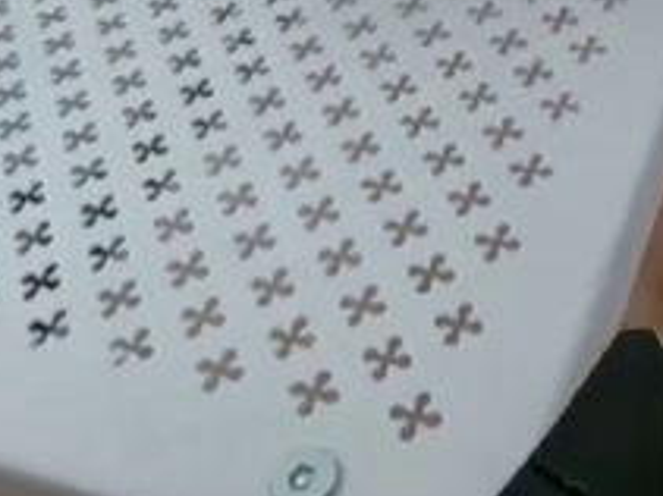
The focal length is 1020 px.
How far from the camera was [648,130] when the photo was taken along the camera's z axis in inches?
6.39

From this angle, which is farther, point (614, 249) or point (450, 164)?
point (450, 164)

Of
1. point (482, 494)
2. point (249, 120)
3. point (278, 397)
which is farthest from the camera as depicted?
point (249, 120)

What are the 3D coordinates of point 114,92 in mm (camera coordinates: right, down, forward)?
(-40, -30, 210)

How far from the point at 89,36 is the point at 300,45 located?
0.048 metres

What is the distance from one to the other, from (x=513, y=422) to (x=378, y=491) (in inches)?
0.77

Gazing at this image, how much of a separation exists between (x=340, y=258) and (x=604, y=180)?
4.4 cm

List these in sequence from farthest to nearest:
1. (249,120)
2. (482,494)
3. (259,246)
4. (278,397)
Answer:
(249,120), (259,246), (278,397), (482,494)

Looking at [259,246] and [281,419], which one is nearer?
[281,419]

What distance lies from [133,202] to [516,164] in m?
0.066

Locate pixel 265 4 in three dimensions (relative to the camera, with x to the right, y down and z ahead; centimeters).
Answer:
(-1.3, -5.0, 21.7)

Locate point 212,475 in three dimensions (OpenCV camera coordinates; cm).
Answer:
(-1.5, 3.0, 14.5)

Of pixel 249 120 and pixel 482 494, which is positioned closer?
pixel 482 494

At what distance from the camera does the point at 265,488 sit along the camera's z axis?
0.141 m

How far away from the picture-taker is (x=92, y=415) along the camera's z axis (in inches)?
6.22

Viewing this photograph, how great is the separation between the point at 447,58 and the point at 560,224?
0.161 ft

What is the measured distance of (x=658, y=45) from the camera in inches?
6.91

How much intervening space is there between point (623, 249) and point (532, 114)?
0.109 feet

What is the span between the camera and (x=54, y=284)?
180 millimetres

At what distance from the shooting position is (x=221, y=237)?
0.573 ft

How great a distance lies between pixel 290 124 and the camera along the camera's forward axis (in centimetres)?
18.9

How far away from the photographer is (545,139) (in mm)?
168

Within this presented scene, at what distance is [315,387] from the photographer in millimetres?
149
